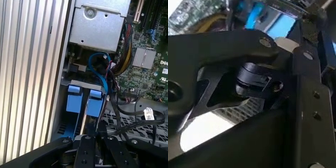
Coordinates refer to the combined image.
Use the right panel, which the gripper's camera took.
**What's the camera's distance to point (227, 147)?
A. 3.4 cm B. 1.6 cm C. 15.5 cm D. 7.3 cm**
D

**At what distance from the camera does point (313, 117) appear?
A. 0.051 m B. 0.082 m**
B

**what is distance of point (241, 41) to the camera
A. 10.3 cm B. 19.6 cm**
A

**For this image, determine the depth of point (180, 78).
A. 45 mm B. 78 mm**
B

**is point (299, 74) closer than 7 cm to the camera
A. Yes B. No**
B

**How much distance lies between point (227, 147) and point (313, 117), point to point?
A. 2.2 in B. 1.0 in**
B

